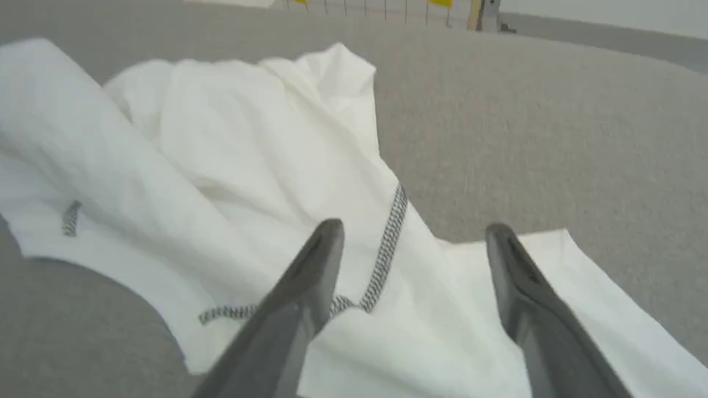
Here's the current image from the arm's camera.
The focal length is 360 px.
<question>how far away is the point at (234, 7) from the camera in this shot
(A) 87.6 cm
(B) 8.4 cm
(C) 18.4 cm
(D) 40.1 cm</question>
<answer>D</answer>
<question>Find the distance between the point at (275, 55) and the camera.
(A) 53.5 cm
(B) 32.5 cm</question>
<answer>B</answer>
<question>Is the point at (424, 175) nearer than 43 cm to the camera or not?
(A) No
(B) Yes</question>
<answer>B</answer>
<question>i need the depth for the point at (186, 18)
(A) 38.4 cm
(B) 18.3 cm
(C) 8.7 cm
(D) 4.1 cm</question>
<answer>A</answer>
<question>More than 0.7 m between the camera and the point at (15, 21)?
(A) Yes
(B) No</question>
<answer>B</answer>
